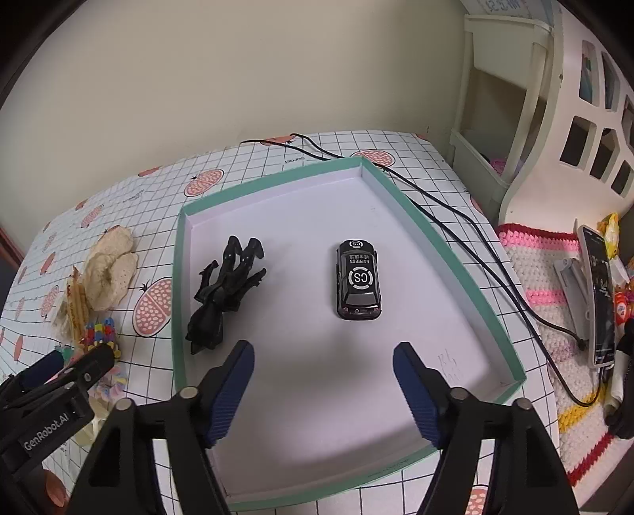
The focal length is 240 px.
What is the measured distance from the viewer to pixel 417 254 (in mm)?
217

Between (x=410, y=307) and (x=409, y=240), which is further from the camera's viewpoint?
(x=409, y=240)

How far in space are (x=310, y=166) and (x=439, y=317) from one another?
214 millimetres

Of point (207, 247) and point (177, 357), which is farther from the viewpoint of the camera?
point (207, 247)

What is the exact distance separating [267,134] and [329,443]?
50.6cm

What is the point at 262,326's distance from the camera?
0.19m

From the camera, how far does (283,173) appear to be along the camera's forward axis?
0.855ft

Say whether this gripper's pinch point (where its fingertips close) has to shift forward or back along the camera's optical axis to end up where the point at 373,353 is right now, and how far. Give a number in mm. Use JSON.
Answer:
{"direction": "forward", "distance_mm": 39}

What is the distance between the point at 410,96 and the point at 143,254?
1.723 feet

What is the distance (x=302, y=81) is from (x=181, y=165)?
0.28 m

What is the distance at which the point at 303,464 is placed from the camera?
12.7 centimetres

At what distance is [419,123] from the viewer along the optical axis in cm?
40.0

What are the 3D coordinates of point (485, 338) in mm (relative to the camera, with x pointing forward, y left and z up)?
(156, -129, -47)

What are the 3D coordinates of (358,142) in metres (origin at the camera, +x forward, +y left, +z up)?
(0.357, -0.061, 0.228)

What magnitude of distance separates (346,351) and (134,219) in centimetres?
37.3

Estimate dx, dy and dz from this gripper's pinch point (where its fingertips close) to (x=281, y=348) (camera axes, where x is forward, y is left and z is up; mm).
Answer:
(46, 31, -15)

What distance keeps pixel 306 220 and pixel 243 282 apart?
98mm

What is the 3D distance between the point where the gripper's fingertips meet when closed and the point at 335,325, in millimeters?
54

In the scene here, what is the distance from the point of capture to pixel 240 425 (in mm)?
143

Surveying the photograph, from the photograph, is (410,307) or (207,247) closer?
(410,307)

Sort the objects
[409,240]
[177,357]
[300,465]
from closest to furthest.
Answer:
[300,465]
[177,357]
[409,240]

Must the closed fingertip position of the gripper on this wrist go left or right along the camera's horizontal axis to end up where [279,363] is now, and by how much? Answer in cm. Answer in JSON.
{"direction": "left", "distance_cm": 3.1}

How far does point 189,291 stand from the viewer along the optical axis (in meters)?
0.21

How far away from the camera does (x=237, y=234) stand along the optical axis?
245mm

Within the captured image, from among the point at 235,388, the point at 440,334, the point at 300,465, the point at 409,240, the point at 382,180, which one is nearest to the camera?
the point at 235,388

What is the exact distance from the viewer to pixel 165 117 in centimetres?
34.5

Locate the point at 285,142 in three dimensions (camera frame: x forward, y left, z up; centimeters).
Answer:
(37.1, 6.2, 23.8)
